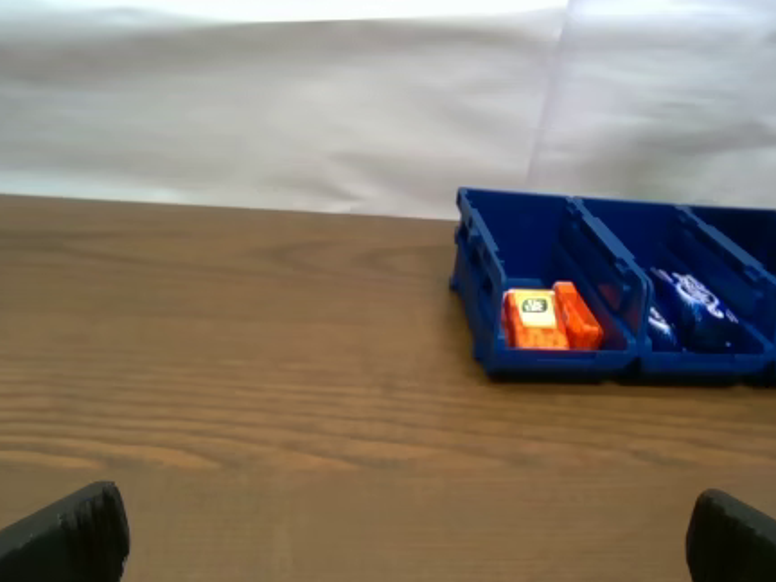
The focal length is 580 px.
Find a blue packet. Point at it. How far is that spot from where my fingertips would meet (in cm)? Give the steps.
Where the fingertips would meet: pixel (396, 524), depth ≈ 9.6 cm
Blue packet: pixel (692, 308), depth ≈ 40.9 cm
Ahead = object depth − fingertip depth = 40.9 − 9.6 = 31.3 cm
Right of the fingertips ≈ 21.0 cm
Down from the fingertips ≈ -3.6 cm
Straight-line distance = √(ahead² + right² + down²) = √(31.3² + 21.0² + (-3.6)²) = 37.9 cm
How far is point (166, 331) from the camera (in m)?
0.407
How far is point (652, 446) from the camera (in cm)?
35.9
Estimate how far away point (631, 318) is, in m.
0.382
